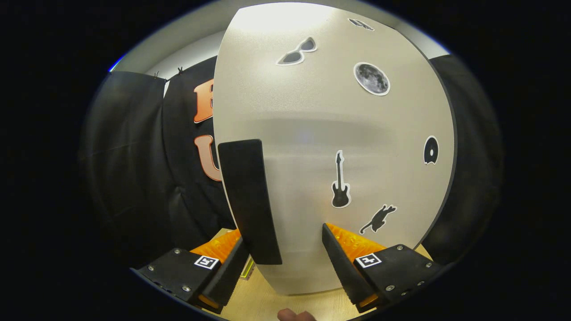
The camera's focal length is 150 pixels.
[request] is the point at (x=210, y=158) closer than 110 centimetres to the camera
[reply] yes
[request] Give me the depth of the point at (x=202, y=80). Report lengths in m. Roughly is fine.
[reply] Somewhere near 0.64 metres.
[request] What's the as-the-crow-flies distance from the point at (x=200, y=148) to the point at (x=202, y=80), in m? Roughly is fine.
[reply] About 0.52 metres.
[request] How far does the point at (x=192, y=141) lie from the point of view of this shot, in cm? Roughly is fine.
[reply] Estimated at 73 centimetres.
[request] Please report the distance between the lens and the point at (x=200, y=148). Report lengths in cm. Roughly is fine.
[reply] Maybe 74 centimetres.
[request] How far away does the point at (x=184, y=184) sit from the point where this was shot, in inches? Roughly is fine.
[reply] I'd estimate 30 inches.
